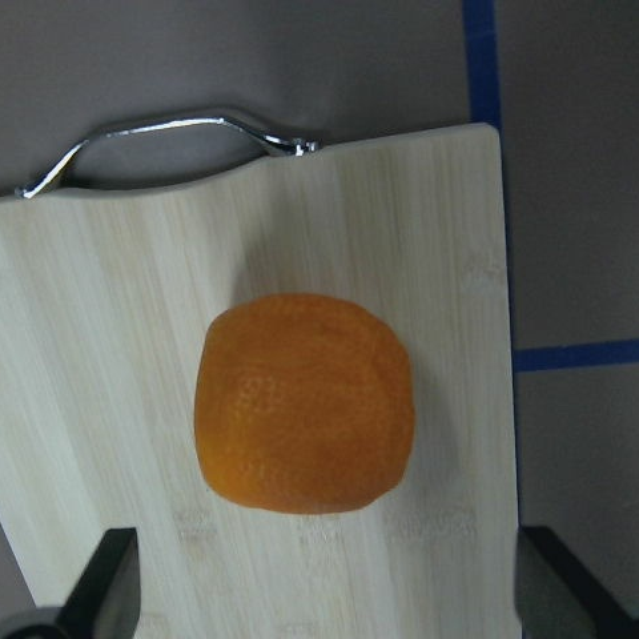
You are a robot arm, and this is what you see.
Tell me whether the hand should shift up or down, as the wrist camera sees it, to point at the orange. up
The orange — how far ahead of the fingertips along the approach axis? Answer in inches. 0.6
